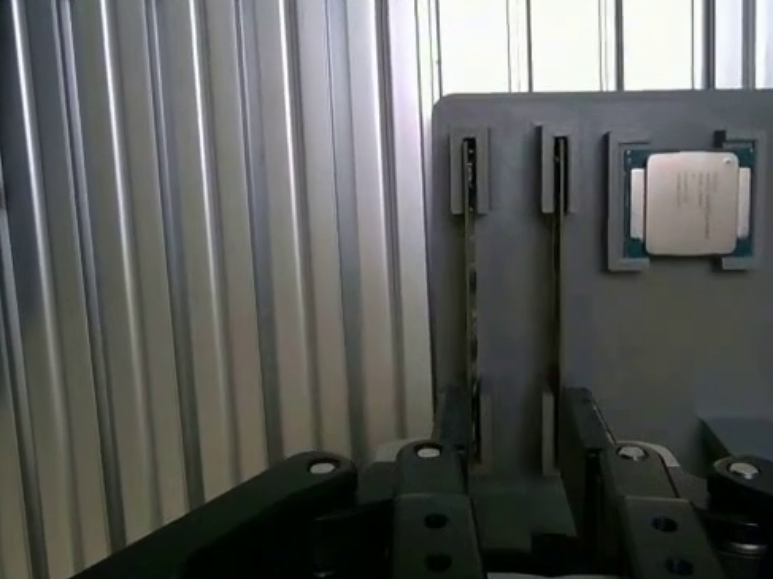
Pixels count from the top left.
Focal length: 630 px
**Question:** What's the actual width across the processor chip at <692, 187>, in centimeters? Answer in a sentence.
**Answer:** In reality, the processor chip at <692, 187> is 3.9cm wide.

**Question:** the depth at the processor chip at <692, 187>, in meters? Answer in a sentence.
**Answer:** Looking through the camera, the processor chip at <692, 187> is about 0.253m away.

